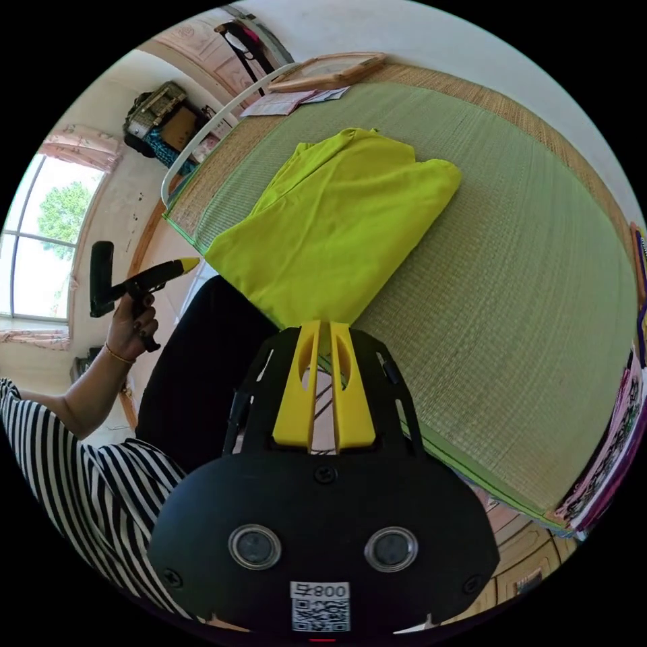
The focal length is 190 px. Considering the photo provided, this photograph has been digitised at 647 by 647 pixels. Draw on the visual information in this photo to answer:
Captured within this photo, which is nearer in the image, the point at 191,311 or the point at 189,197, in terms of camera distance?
the point at 191,311

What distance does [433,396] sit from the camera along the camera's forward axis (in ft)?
0.874

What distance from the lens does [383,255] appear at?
27.2 centimetres

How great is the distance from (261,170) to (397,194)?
37.5 centimetres

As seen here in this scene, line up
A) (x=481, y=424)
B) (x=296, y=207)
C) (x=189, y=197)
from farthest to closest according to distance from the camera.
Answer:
(x=189, y=197) → (x=296, y=207) → (x=481, y=424)

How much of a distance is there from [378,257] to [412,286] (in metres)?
0.076

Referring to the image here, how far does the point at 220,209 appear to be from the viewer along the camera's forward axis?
0.408 m

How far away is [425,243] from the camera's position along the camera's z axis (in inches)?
11.25

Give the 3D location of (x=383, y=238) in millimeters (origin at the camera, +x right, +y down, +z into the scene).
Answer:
(90, -140, 271)

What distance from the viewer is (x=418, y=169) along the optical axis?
253 mm

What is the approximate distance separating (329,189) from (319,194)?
20 mm

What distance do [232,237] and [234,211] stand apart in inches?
4.48

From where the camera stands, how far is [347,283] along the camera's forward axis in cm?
29.1

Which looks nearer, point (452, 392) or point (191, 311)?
point (452, 392)

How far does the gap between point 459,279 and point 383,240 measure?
146mm

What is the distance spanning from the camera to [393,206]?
26.6 cm

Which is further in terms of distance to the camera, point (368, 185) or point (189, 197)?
point (189, 197)

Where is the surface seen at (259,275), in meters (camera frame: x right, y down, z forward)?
(-0.127, -0.101, 0.344)

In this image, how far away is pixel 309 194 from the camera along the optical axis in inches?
12.11

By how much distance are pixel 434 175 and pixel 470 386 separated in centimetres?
37.1

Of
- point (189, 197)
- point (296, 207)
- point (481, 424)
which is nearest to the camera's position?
point (481, 424)

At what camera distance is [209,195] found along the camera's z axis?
45.2cm

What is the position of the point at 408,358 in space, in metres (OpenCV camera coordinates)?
(0.132, 0.049, 0.284)
